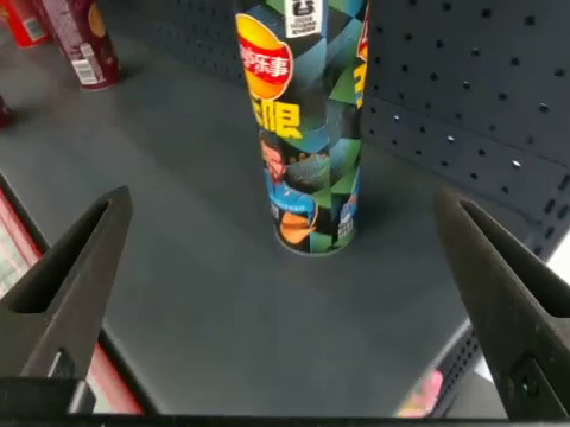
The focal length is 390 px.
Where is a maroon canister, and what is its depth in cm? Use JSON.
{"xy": [75, 18], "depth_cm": 48.5}
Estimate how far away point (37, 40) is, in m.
0.723
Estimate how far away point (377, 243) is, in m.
0.306
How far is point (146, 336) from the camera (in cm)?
28.2
